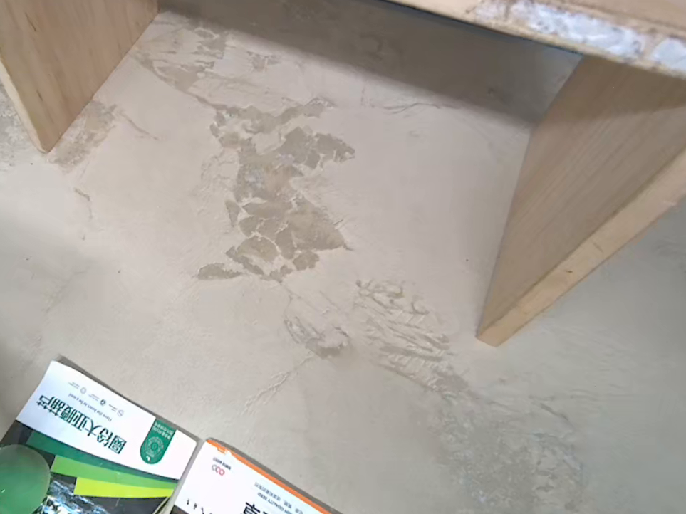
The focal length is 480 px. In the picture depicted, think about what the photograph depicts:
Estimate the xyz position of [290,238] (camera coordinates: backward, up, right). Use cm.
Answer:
(-38.5, 1.3, -4.4)

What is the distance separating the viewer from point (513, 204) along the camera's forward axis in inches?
17.00

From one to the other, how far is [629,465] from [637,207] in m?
0.19

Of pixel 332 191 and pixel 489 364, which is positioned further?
pixel 332 191

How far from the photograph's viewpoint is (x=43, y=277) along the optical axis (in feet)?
1.06

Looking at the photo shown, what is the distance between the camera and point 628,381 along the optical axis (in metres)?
0.38

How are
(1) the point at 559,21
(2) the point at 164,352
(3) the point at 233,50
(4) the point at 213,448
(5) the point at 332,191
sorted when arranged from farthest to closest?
1. (3) the point at 233,50
2. (5) the point at 332,191
3. (2) the point at 164,352
4. (4) the point at 213,448
5. (1) the point at 559,21

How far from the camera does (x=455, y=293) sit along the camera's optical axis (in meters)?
0.39

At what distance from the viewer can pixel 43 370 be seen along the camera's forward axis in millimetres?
293

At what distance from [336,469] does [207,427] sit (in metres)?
0.09

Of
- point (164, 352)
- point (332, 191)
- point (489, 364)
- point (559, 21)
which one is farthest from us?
point (332, 191)

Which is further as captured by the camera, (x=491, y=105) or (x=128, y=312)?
(x=491, y=105)

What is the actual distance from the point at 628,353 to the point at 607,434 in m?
0.06

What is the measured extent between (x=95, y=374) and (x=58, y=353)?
3.3 centimetres

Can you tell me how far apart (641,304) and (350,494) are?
0.26m

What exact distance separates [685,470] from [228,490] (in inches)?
11.29

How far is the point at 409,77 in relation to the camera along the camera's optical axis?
500 mm

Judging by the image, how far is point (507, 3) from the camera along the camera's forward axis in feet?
0.64

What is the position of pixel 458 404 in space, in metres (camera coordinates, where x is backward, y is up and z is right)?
(-0.348, -0.094, 0.072)

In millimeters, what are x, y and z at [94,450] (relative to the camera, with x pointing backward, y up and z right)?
(-274, -117, -159)

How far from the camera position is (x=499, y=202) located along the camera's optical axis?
0.44 meters

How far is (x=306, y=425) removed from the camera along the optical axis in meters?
0.32

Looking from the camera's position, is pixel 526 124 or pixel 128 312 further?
pixel 526 124
